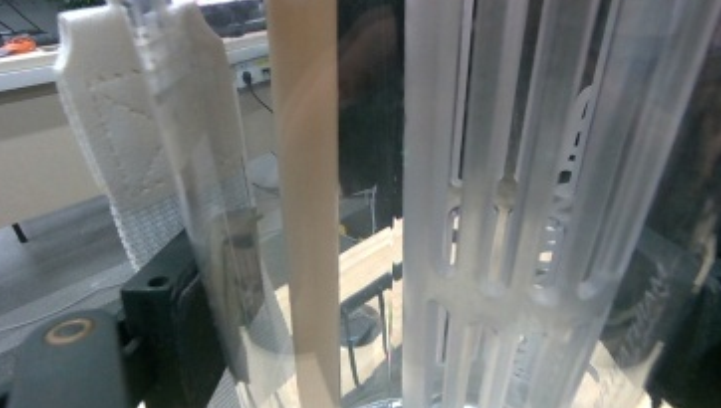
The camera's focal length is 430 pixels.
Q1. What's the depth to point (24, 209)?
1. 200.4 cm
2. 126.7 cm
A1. 2.

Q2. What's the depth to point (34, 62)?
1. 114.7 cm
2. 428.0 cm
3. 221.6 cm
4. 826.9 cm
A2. 1.

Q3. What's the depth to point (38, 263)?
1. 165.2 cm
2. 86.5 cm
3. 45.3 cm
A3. 1.

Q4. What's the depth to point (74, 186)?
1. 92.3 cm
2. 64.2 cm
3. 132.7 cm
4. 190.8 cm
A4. 3.

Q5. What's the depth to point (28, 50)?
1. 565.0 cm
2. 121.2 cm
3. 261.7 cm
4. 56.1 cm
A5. 2.

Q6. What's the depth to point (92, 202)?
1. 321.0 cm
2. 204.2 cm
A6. 2.

